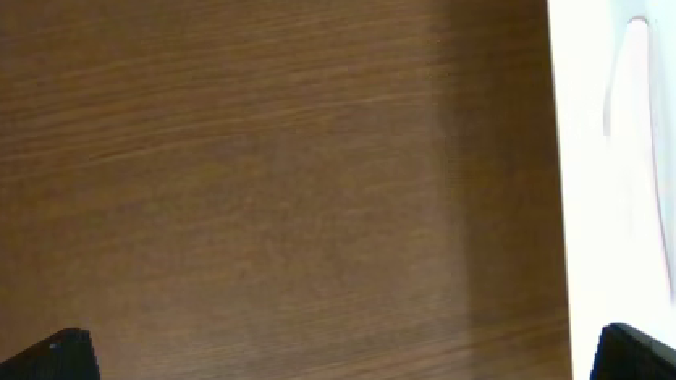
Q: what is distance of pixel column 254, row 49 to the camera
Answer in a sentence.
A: I'd estimate 291 mm.
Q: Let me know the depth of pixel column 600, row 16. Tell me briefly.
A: Close to 294 mm.
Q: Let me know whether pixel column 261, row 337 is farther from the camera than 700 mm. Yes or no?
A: no
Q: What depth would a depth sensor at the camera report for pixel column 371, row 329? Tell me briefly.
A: Somewhere near 307 mm.
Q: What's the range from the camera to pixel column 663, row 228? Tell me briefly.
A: Somewhere near 299 mm.
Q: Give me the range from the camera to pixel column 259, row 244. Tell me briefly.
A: Around 301 mm.
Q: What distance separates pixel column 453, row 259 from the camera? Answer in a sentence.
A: It's roughly 304 mm from the lens.
